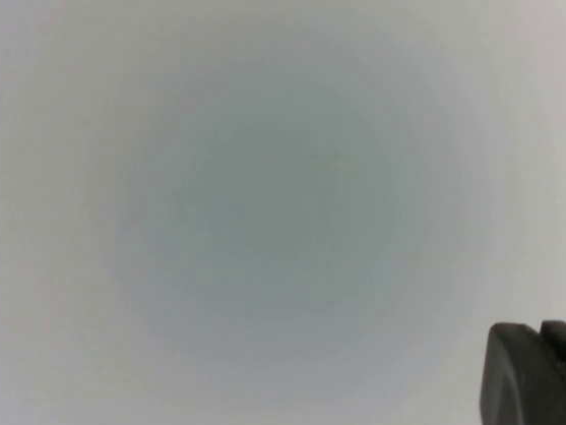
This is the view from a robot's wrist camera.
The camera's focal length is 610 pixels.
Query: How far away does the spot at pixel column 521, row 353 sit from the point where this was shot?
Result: 9.5 centimetres, roughly.
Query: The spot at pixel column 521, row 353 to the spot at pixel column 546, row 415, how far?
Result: About 1.8 centimetres.
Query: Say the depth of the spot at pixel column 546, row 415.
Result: It's about 7.8 centimetres away.
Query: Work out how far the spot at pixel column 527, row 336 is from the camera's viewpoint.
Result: 10.3 centimetres or so.
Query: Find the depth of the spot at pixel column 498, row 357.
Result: Around 10.5 centimetres.
